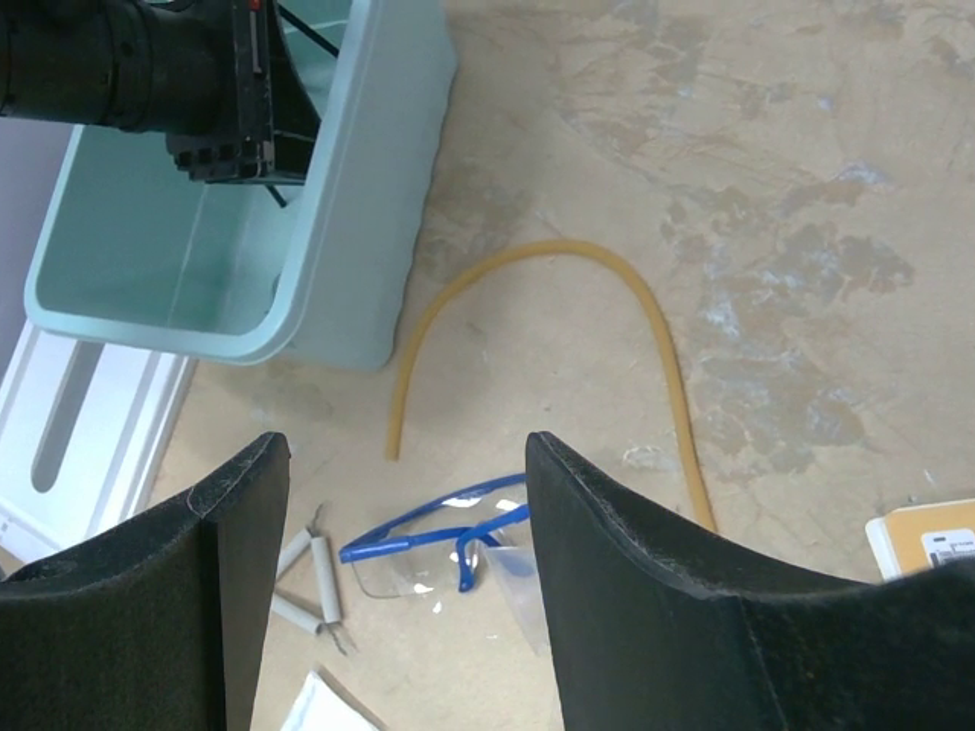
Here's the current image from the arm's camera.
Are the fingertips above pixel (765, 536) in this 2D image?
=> Yes
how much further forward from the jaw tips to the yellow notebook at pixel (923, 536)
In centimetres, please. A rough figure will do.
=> Approximately 5 centimetres
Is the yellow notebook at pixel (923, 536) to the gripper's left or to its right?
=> Right
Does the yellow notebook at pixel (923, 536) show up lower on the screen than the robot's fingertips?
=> Yes
